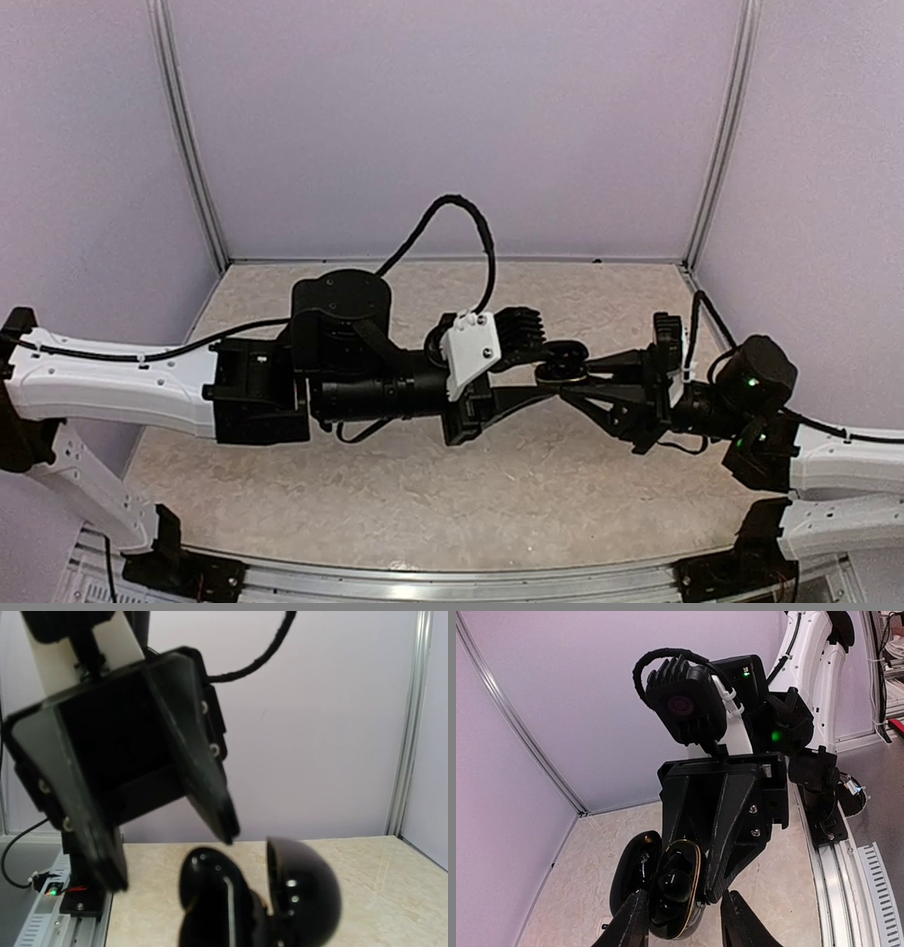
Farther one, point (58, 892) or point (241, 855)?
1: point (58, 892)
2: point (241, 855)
2
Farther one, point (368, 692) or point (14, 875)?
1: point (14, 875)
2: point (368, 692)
2
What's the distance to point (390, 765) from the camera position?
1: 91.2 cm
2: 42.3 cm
1
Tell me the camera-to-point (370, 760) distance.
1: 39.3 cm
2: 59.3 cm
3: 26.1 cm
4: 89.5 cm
4
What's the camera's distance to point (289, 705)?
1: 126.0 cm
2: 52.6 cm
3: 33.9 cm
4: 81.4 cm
4
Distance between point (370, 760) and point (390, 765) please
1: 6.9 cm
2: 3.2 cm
1
